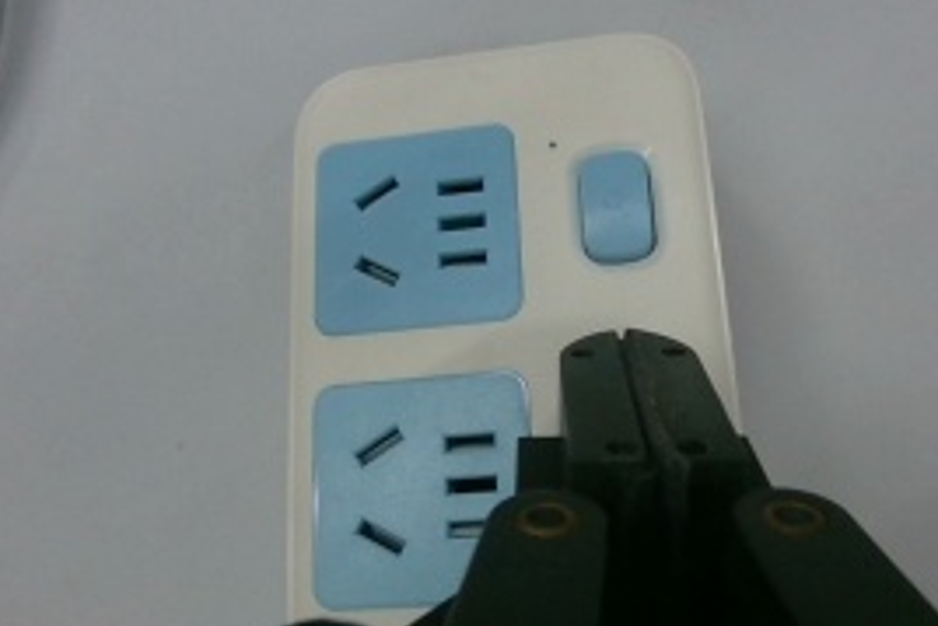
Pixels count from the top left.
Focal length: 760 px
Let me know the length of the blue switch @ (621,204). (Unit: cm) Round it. 2 cm
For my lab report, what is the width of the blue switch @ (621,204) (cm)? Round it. 1 cm
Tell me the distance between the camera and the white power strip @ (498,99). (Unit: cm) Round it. 13 cm
